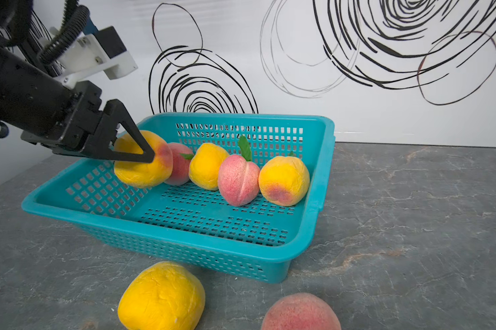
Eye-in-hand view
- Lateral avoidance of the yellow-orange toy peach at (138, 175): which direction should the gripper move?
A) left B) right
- B
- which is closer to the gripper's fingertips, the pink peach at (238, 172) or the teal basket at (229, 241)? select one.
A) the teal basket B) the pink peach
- A
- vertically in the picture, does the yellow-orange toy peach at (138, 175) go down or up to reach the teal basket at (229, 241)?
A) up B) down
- B
